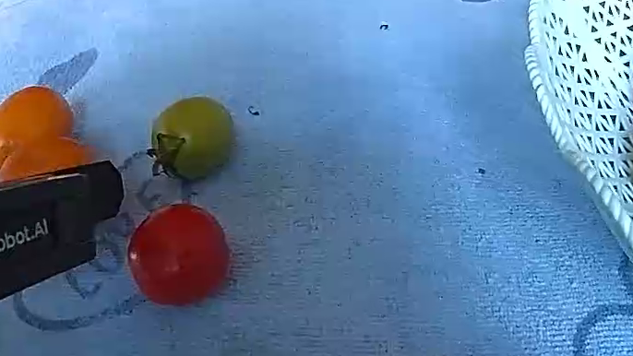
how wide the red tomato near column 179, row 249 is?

2.8 cm

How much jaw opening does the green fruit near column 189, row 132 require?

2.8 cm

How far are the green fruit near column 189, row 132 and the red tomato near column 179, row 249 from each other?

5.0 cm

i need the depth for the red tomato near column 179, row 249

15.4 cm

